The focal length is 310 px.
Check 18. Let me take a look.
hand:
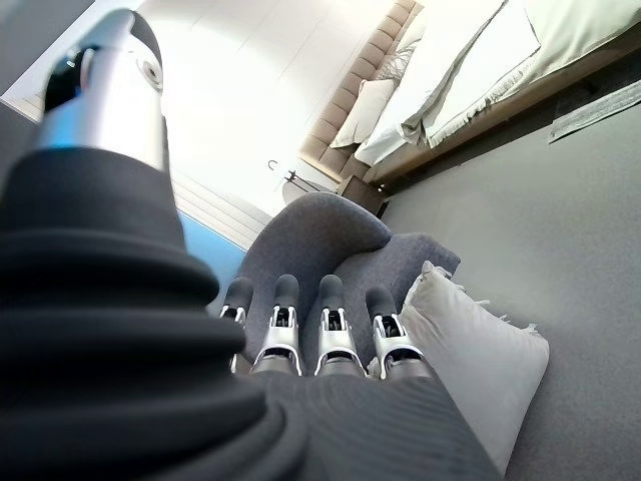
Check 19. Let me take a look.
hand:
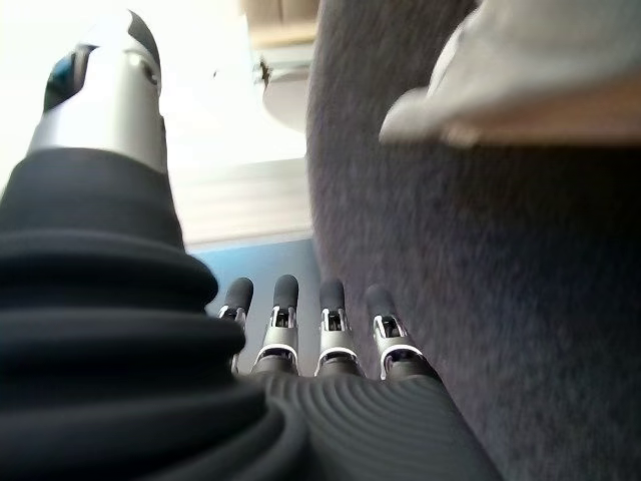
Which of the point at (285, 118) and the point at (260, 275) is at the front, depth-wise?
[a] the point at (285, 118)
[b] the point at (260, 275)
[b]
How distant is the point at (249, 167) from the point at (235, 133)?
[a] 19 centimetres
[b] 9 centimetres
[a]
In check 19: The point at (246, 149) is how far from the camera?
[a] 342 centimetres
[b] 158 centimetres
[b]
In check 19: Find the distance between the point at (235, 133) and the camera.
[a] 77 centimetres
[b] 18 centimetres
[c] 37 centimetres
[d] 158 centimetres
[d]
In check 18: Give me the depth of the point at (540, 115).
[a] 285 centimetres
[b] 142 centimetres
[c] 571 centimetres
[b]
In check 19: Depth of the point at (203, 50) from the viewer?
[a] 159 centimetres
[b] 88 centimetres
[a]
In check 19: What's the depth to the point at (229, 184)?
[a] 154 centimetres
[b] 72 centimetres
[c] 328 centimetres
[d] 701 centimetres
[a]
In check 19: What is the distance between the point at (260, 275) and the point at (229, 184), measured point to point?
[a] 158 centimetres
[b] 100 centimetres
[b]
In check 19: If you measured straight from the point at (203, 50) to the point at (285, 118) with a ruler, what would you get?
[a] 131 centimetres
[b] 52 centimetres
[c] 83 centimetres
[b]
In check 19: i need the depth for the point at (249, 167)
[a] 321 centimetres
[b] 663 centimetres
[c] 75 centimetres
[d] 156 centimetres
[d]
